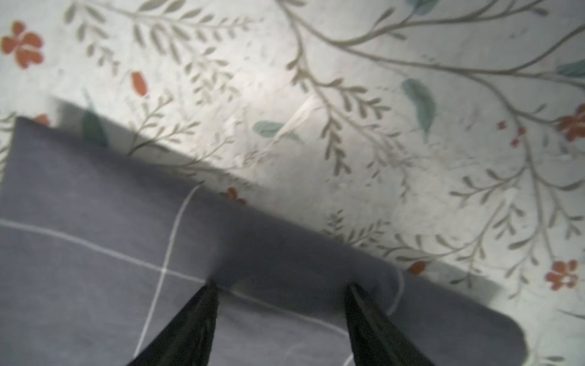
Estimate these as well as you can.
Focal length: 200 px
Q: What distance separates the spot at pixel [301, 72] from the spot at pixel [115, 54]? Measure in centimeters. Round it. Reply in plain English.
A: Around 8 cm, point to point.
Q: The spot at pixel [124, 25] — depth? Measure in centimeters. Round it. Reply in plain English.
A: The depth is 8 cm.
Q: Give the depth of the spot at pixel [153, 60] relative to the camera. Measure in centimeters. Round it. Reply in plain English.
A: Around 9 cm.
